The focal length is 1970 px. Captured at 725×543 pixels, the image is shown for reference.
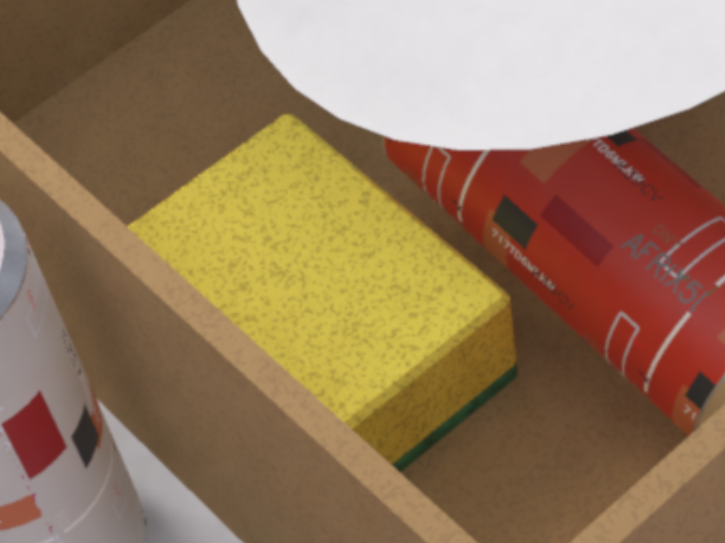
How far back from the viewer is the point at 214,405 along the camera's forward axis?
0.471m

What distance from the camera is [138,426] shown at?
1.824 feet

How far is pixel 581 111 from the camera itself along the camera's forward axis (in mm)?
474

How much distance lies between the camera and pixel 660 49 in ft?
1.564

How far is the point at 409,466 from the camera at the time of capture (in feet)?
1.800

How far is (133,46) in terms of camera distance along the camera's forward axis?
0.658 metres

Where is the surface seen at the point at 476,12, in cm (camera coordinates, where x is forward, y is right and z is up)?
(52.1, 3.0, 6.8)

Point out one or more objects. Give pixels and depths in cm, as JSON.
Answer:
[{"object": "can", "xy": [629, 259], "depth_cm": 51.5}, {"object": "sponge", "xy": [340, 288], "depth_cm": 53.9}]

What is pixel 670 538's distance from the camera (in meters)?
0.414

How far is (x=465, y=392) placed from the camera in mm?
545
